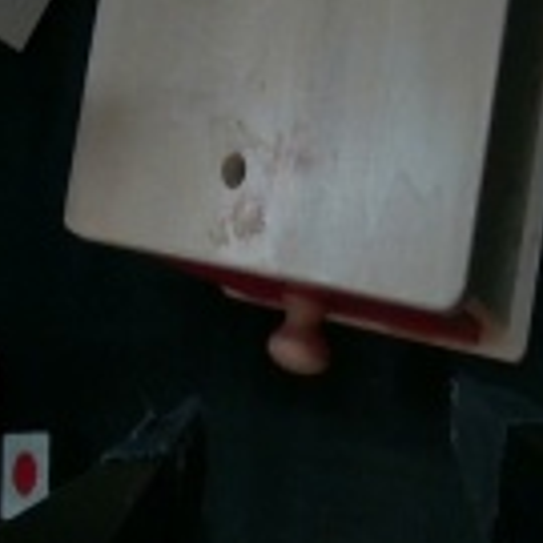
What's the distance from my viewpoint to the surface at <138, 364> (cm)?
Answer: about 32.7 centimetres
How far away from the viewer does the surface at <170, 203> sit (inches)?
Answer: about 8.1 inches
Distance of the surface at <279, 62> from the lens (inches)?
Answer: about 7.5 inches
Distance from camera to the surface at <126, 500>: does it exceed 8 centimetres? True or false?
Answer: true
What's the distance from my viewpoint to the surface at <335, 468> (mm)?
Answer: about 260 millimetres
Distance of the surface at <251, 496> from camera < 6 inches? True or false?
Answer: false
